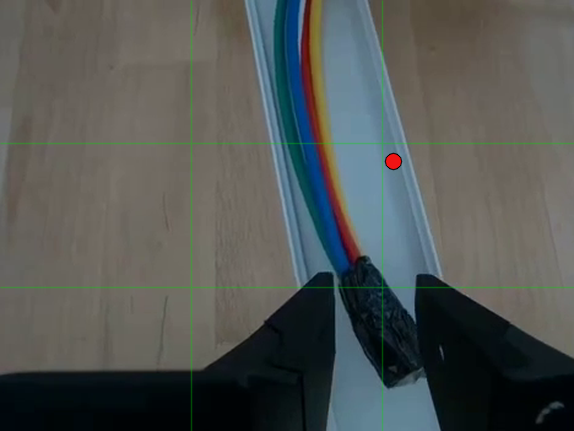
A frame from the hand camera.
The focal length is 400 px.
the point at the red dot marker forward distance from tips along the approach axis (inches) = 2.6
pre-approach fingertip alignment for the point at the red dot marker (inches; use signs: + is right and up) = 0.6, 0.8
